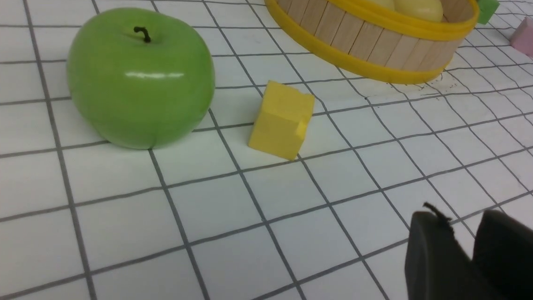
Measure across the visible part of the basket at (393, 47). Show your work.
Physical size ≈ 18.9 cm
Opposite edges: (277, 23), (475, 23)
Size in the image = 475 - 277 = 198 px
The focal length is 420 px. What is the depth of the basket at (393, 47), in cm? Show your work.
Distance from the camera = focal length * physical size / size in the image = 420 * 18.9 / 198 = 40.1 cm
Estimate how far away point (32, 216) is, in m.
0.20
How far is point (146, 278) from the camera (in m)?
0.20
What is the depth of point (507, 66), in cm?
51.4
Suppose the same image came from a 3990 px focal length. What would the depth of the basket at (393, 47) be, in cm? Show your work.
Distance from the camera = focal length * physical size / size in the image = 3990 * 18.9 / 198 = 380.9 cm
